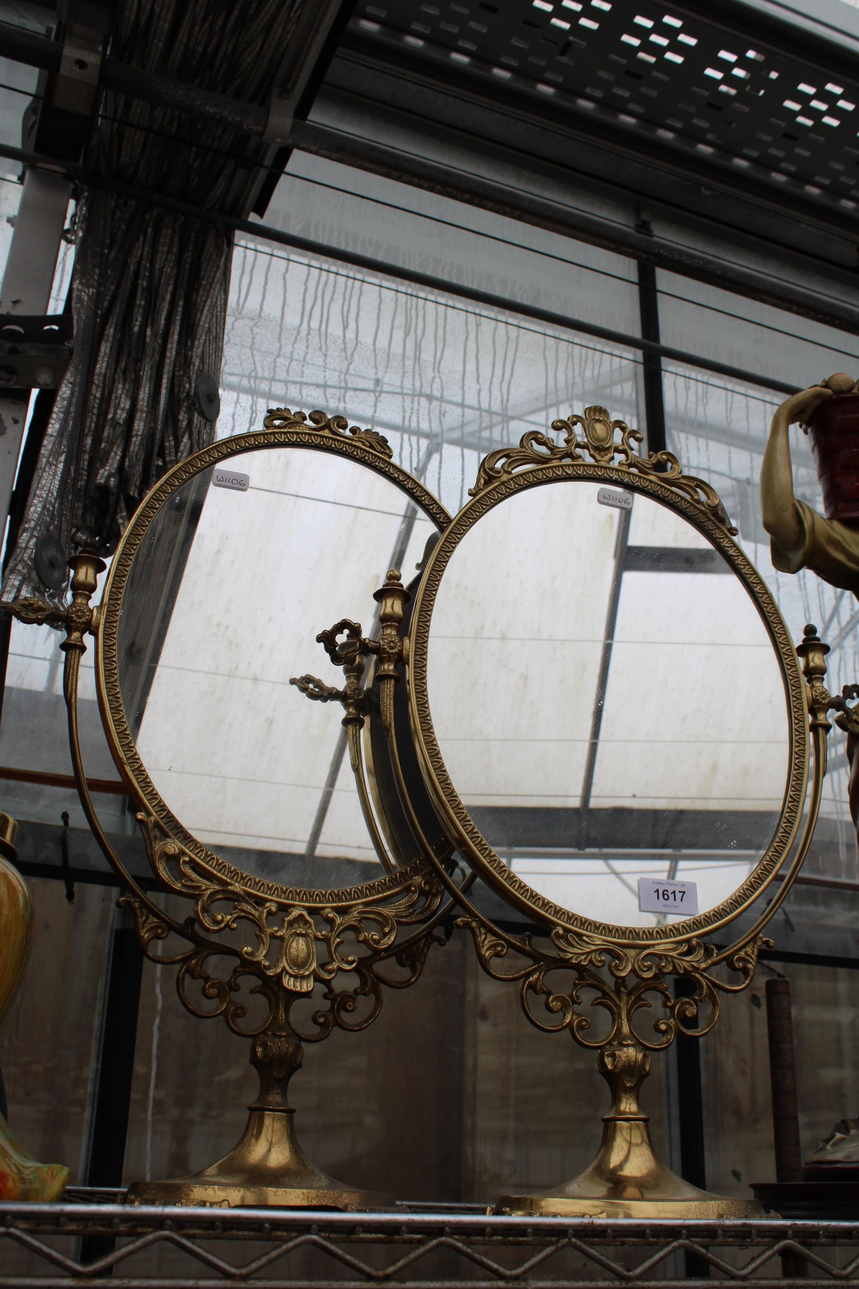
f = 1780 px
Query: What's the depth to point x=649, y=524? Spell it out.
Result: One hundred twenty-one centimetres
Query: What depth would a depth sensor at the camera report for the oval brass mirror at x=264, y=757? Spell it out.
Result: One hundred eight centimetres
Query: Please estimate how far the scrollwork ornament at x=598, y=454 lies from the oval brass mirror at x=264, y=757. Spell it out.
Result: Thirty-two centimetres
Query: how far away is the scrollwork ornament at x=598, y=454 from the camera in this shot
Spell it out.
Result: One hundred twenty-one centimetres
